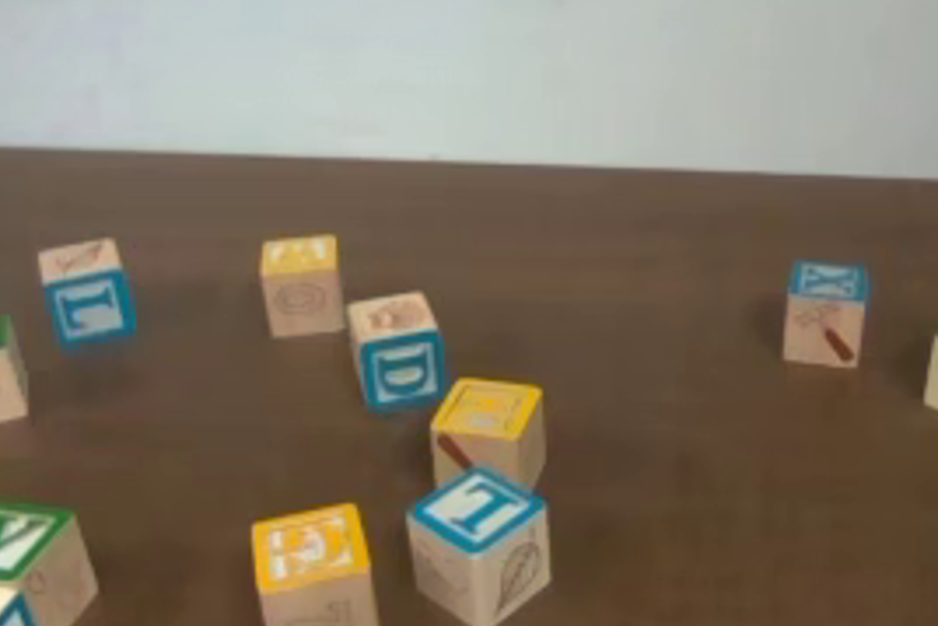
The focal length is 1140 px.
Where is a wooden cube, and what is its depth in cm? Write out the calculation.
Location: (309, 547)
Edges: (259, 598), (368, 576)
Size in pixels = sqrt((368 - 259)^2 + (598 - 576)^2) = 111 px
Real size: about 3.0 cm
Distance from the camera = focal length * real size / size in pixels = 1140 * 3.0 / 111 = 30.8 cm
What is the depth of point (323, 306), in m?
0.482
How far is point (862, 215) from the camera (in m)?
0.599
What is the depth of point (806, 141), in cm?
63.4
